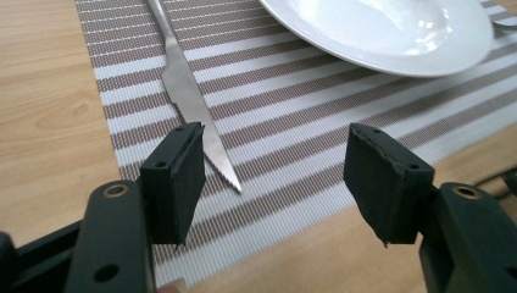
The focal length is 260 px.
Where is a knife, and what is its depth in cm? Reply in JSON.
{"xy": [188, 104], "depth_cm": 17.1}
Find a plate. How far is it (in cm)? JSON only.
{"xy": [390, 31], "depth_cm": 24.1}
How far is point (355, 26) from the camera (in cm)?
23.6
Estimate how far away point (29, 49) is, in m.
0.177
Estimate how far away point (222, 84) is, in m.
0.186
